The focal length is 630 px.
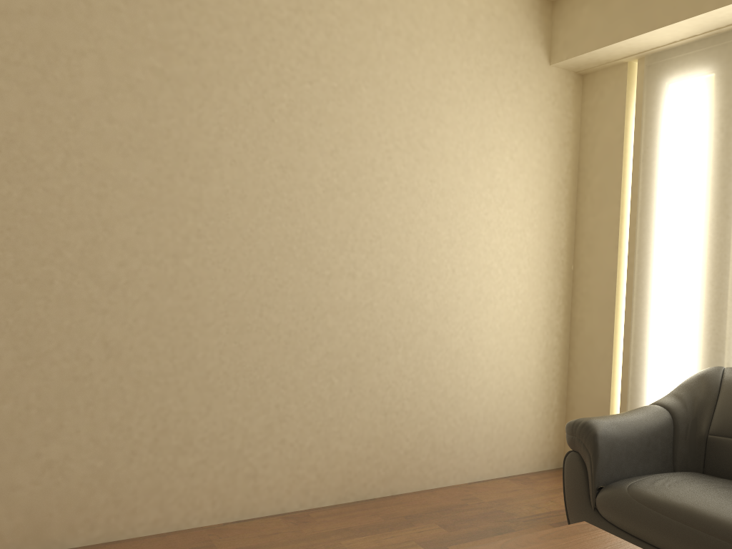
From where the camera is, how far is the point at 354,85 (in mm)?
3346

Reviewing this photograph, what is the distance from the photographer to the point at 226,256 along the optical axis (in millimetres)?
3041

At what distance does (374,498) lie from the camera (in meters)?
3.49

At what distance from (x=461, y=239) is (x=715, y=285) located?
1359mm

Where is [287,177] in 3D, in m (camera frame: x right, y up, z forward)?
(-0.39, 0.49, 3.18)

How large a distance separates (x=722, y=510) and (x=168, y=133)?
2717 mm

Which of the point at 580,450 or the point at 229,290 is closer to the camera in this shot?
the point at 580,450

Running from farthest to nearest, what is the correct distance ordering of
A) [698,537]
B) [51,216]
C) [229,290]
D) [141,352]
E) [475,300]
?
[475,300], [229,290], [141,352], [51,216], [698,537]

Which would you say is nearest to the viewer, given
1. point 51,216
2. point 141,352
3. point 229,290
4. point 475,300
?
point 51,216

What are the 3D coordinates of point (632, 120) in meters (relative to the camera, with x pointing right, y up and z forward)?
(1.65, 0.95, 3.91)

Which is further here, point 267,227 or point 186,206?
point 267,227

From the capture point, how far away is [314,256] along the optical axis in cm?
327

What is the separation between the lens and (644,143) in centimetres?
373

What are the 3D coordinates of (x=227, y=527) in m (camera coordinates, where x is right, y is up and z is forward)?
(-0.66, -1.21, 3.04)

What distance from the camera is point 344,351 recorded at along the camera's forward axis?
3.37 meters

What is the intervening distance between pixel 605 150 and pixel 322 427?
2.44 m

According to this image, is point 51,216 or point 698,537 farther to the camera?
point 51,216

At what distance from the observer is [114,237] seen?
9.15ft

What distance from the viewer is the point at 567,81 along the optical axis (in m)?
4.10

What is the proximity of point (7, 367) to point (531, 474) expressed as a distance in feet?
9.97

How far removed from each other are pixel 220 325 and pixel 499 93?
2.16 metres

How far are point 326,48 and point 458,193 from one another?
3.63 feet

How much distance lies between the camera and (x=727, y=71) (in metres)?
3.31
